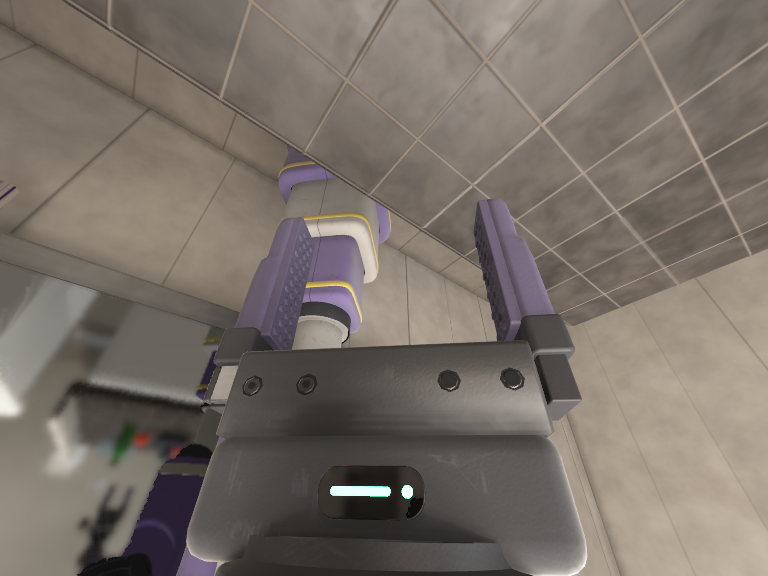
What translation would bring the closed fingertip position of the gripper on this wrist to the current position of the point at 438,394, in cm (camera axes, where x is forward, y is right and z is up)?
(-6.4, 0.9, -4.9)

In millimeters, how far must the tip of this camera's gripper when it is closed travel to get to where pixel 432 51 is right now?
233

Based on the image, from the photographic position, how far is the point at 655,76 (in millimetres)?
282

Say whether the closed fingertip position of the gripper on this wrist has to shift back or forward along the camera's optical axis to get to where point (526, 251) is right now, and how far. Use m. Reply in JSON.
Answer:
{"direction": "back", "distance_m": 0.030}

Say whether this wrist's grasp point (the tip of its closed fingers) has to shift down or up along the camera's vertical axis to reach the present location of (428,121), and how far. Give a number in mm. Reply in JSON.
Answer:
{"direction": "up", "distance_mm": 145}

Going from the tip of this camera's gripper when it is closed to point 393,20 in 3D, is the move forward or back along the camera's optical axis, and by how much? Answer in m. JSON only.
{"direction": "forward", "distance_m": 0.125}

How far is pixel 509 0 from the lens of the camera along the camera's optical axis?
0.242m

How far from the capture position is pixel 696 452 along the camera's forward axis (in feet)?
4.656

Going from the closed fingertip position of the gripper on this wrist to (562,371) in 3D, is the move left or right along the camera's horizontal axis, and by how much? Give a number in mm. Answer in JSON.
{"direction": "right", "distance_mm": 41}

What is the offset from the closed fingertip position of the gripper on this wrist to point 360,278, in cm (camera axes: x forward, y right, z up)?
(54.2, -5.4, -0.6)

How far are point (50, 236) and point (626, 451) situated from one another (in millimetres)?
2465

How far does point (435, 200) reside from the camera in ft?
1.287

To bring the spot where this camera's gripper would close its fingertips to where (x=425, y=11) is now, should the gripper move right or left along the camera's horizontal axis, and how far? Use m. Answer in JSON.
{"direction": "right", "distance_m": 0.031}

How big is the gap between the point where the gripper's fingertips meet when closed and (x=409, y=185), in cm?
26.8

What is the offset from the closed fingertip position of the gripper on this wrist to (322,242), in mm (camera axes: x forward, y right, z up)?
(506, -130, 68)

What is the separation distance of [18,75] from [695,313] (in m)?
2.868

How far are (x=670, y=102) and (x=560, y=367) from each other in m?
0.383

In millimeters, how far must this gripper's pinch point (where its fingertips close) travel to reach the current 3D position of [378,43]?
231

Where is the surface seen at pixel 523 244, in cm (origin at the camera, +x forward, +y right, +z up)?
(9.9, 4.5, 1.4)

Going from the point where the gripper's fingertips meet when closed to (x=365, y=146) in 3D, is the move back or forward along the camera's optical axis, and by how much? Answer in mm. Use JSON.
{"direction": "forward", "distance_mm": 210}
